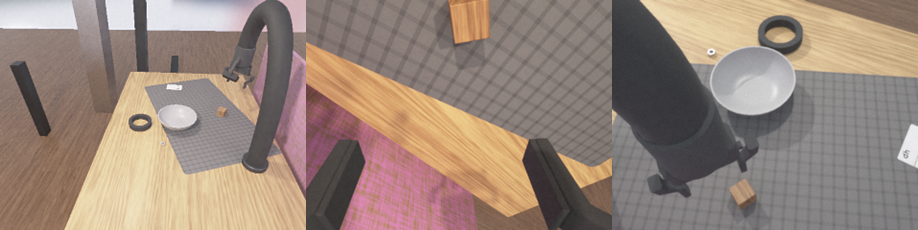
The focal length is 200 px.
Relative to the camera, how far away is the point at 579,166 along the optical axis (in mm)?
413

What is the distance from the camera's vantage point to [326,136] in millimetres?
337

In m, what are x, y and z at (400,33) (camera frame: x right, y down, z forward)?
(-0.064, -0.089, 0.216)

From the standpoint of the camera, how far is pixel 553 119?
323mm

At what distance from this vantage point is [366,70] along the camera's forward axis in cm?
24.0

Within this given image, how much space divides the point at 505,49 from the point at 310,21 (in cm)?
21.1

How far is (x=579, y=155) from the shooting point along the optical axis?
0.388m

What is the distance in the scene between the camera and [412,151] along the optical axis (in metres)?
0.340

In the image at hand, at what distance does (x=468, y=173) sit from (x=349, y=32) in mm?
301

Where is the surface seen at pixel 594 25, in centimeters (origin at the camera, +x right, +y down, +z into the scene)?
(15.3, -10.1, 23.5)

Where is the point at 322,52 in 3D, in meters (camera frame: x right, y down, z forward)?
(-0.154, -0.070, 0.221)

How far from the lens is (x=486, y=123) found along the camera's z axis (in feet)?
1.035

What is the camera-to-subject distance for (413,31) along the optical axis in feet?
0.711

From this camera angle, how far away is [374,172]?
38.0 centimetres

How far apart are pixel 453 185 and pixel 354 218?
0.314 m
